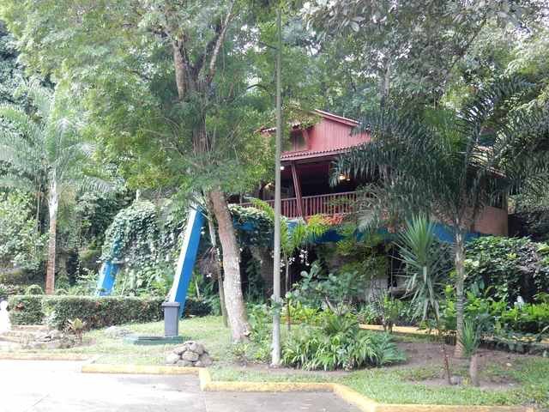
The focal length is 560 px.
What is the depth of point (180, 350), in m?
10.188
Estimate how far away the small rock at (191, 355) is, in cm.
1006.2
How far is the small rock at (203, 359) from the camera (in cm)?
1018.0
